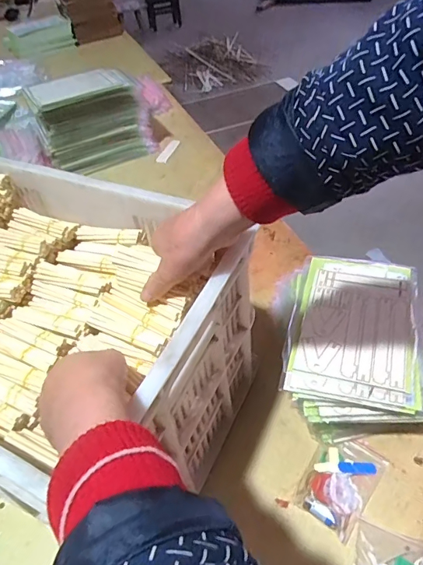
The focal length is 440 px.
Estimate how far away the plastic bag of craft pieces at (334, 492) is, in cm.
51.6
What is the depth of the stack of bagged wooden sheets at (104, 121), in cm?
102.7
